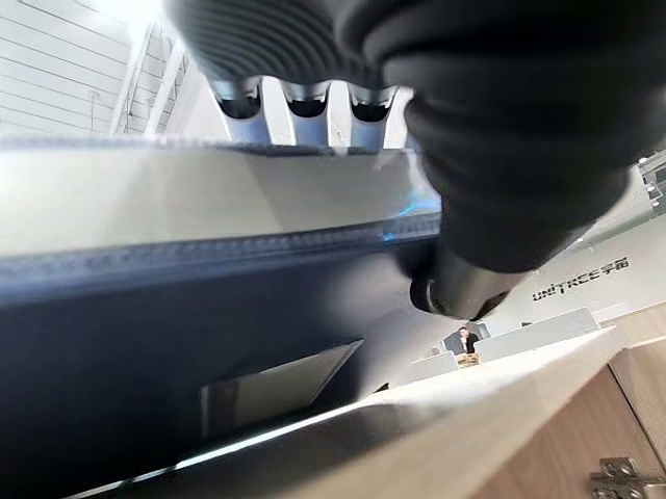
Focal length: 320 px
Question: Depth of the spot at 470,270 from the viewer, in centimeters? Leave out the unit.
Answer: 8

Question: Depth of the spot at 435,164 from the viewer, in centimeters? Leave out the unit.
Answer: 7

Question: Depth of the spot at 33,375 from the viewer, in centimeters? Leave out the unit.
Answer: 6

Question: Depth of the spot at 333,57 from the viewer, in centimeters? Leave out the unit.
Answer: 8

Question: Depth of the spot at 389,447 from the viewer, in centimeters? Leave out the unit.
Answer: 7

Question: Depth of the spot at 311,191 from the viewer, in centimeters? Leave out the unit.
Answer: 8

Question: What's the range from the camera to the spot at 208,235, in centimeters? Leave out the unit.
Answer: 6

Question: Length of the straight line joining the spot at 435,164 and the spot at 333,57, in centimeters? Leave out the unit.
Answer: 4

